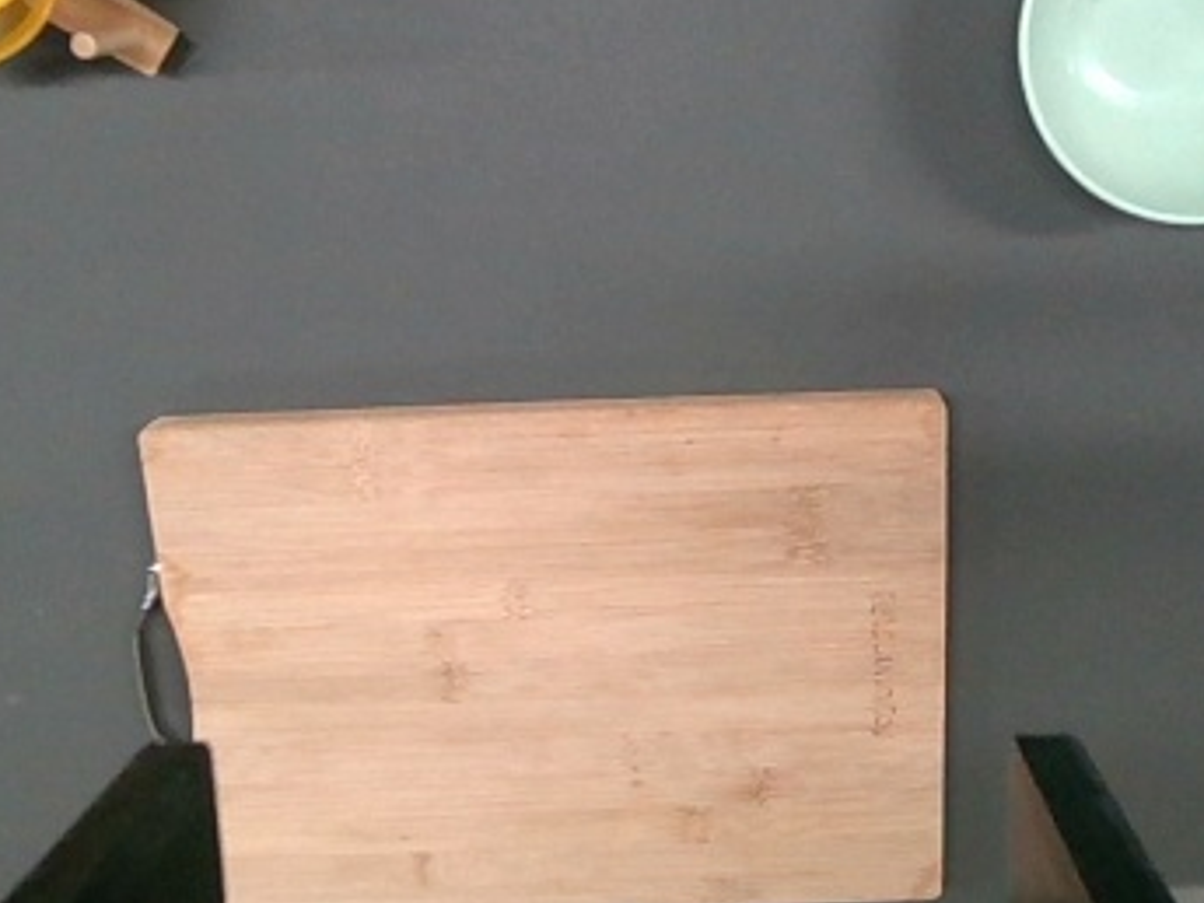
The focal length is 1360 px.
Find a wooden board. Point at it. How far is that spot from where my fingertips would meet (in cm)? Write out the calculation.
Where the fingertips would meet: at (618, 825), depth ≈ 16.4 cm
Wooden board: at (540, 656), depth ≈ 58.1 cm
Ahead = object depth − fingertip depth = 58.1 − 16.4 = 41.7 cm
Right of the fingertips ≈ -5.9 cm
Down from the fingertips ≈ 8.5 cm
Total distance = √(ahead² + right² + down²) = √(41.7² + (-5.9)² + 8.5²) = 43.0 cm
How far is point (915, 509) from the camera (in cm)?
56.4
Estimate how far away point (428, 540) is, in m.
0.567
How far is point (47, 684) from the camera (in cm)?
59.7
